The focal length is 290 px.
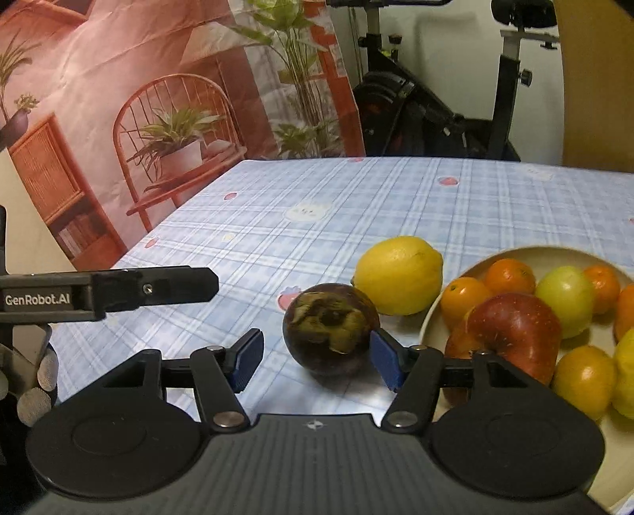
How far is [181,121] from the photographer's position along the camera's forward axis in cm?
80.9

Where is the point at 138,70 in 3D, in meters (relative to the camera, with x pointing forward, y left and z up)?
(0.648, 0.544, 0.590)

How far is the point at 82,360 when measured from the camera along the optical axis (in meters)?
0.269

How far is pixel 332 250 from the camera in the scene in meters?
0.300

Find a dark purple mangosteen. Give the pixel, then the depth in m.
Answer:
[331, 331], 0.138 m

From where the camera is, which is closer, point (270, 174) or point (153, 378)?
point (153, 378)

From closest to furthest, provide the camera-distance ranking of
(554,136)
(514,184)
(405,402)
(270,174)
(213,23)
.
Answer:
(405,402)
(514,184)
(270,174)
(213,23)
(554,136)

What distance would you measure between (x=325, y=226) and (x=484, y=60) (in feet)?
3.793

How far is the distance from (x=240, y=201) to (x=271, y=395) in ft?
1.162

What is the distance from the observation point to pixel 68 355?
0.931 feet

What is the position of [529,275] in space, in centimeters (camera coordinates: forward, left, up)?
(16.0, -14.3, -0.9)

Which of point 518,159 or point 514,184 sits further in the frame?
point 518,159

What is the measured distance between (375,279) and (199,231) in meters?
0.324

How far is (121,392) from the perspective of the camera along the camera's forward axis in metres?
0.058

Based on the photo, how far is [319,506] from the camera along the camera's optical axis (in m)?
0.034

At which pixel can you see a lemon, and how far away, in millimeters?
[398,273], 181 millimeters

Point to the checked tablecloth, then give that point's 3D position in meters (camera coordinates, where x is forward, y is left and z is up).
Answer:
(357, 206), at (0.356, -0.051, 0.068)

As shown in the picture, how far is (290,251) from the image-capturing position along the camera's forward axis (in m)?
0.319

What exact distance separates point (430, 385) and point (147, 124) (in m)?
0.994

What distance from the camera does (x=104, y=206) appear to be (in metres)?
0.768

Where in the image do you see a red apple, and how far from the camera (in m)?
(515, 333), 0.110 m

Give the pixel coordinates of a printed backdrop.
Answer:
(119, 119)
